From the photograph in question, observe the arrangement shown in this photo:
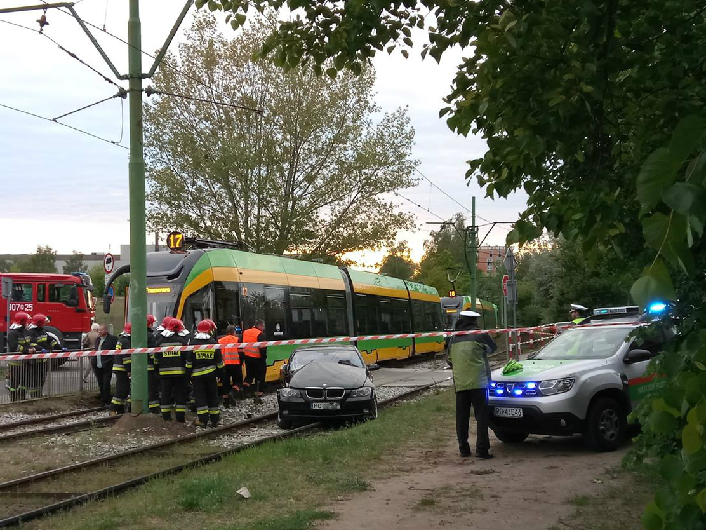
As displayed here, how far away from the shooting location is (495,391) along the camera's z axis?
39.3 ft

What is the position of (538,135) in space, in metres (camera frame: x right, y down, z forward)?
(1.06, -0.74, 5.25)

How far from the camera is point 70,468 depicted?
11.4 m

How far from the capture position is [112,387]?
18682 mm

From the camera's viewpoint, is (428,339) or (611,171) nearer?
(611,171)

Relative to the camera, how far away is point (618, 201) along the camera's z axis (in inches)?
230

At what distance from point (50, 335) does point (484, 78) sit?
58.2ft

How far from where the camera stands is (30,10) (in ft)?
46.5

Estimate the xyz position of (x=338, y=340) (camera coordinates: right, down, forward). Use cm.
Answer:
(-31, 161, 1936)

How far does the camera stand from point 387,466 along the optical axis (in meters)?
11.3

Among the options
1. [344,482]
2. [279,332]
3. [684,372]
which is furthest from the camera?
[279,332]

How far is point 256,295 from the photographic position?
863 inches

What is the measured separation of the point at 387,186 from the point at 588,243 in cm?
3413

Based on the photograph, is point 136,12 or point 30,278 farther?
point 30,278

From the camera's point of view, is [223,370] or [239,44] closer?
[223,370]

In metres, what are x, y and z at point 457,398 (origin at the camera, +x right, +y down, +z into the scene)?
(1.35, 1.72, 11.71)

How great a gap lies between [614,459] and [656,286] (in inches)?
383

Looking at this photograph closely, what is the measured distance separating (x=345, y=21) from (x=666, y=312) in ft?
11.4

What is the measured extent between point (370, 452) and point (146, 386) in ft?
16.7

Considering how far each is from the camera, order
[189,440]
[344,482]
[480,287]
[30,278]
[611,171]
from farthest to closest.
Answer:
[480,287] > [30,278] > [189,440] > [344,482] > [611,171]

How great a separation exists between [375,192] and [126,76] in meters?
23.9

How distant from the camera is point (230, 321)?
2052cm

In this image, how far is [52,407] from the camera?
19.6 metres
